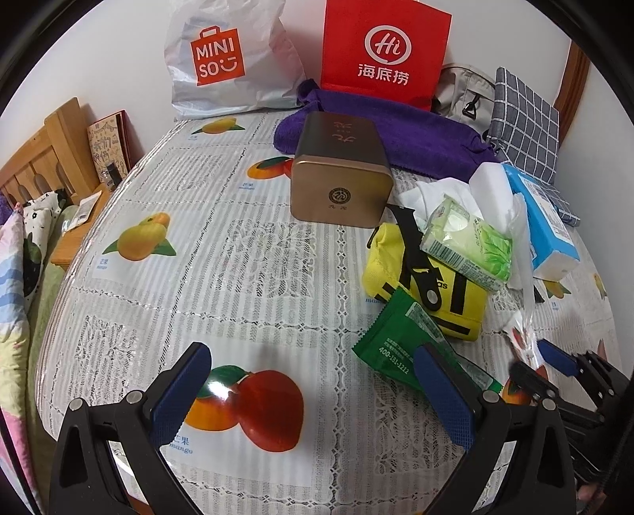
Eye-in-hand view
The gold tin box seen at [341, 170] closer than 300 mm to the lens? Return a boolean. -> True
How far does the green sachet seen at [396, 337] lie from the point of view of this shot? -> 141 mm
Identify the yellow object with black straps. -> A small yellow bag or pouch
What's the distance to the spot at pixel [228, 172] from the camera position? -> 253 mm
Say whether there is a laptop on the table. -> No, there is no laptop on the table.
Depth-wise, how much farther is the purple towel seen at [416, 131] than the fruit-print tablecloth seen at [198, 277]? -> 185 mm
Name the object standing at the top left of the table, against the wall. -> A white Miniso bag
